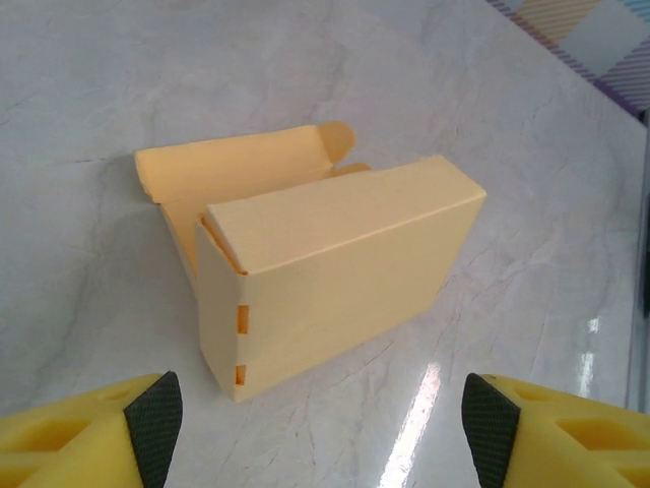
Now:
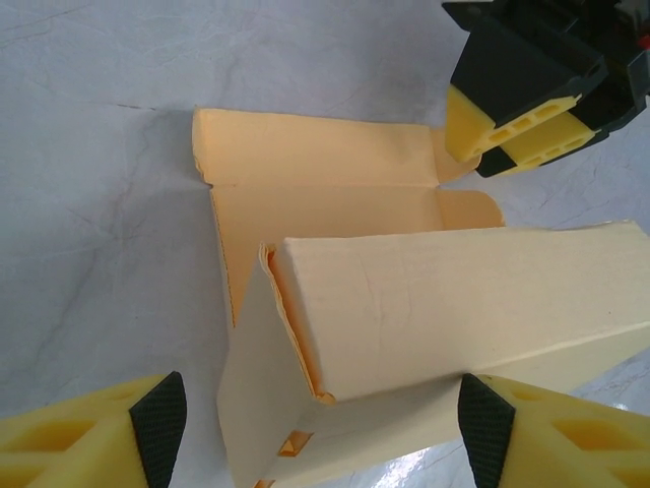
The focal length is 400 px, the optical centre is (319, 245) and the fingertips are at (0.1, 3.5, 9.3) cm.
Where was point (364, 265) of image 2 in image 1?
[256, 210]
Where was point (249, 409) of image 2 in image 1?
[218, 322]
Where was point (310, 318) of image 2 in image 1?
[228, 239]
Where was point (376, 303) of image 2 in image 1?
[266, 226]
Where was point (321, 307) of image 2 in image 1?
[233, 233]
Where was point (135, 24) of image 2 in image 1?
[72, 101]
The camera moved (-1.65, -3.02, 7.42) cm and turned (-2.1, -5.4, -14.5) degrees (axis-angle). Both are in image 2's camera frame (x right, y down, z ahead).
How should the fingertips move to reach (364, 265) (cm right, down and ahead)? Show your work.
In image 1: (256, 210)
Lens distortion: small
Corrected for the turn = (256, 210) rotated by (2.1, 5.4, 14.5) degrees = (306, 186)
Shift in y = 186 − 265 = -79 px
Pixels from centre = 186 − 245 = -59 px
Depth = (focal length × move down − pixels from centre × move ahead) ÷ shift = (400 × (-3.02) − (-59) × 7.42) ÷ (-79) = (-1208 − (-437.78)) ÷ (-79) = -770.22 ÷ (-79) = 9.7 cm
Right of the camera = (x − centre x) × depth ÷ focal length = (364 − 319) × 9.7 ÷ 400 = 1.1 cm
Down from the camera = (y − centre y) × depth ÷ focal length = (265 − 245) × 9.7 ÷ 400 = 0.5 cm
From the fingertips = (right, down, depth) − fingertips = (1.1, 0.5, 9.7) − (0.1, 3.5, 9.3) = (1.0, -3.0, 0.4) cm
Between the fingers? no
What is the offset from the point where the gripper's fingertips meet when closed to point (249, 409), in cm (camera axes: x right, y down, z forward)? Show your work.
In image 1: (218, 322)
Lens distortion: small
Corrected for the turn = (218, 322) rotated by (2.1, 5.4, 14.5) degrees = (244, 283)
Shift in y = 283 − 409 = -126 px
Pixels from centre = 283 − 245 = 38 px
Depth = (focal length × move down − pixels from centre × move ahead) ÷ shift = (400 × (-3.02) − 38 × 7.42) ÷ (-126) = (-1208 − 281.96) ÷ (-126) = -1489.96 ÷ (-126) = 11.8 cm
Right of the camera = (x − centre x) × depth ÷ focal length = (249 − 319) × 11.8 ÷ 400 = -2.1 cm
Down from the camera = (y − centre y) × depth ÷ focal length = (409 − 245) × 11.8 ÷ 400 = 4.8 cm
From the fingertips = (right, down, depth) − fingertips = (-2.1, 4.8, 11.8) − (0.1, 3.5, 9.3) = (-2.2, 1.3, 2.5) cm
Between the fingers? no
